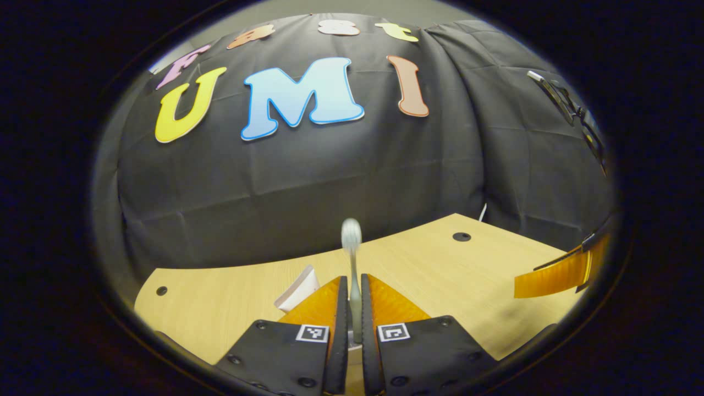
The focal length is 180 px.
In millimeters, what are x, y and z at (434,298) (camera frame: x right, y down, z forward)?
(153, 203, 262)

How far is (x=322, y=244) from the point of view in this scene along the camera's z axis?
0.572 m

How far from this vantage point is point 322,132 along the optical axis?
0.483m

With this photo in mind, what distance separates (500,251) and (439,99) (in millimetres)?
695

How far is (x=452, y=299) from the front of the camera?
0.805 feet

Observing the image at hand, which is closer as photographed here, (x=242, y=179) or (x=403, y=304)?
(x=403, y=304)

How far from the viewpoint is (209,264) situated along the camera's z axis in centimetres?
45.0

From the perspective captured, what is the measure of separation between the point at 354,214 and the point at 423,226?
0.257m

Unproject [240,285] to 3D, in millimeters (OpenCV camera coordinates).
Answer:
(-286, 233, 334)

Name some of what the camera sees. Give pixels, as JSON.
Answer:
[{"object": "slim pale-handled toothbrush", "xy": [352, 258]}]

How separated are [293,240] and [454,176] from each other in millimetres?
709

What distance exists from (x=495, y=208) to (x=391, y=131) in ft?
2.183

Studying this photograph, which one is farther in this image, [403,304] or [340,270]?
[340,270]

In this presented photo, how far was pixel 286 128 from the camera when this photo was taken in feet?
1.470

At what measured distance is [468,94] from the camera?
57.2 centimetres

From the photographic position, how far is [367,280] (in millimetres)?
121

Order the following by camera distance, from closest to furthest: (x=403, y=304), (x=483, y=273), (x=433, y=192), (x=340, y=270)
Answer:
(x=403, y=304) < (x=483, y=273) < (x=340, y=270) < (x=433, y=192)

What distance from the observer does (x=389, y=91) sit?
496mm
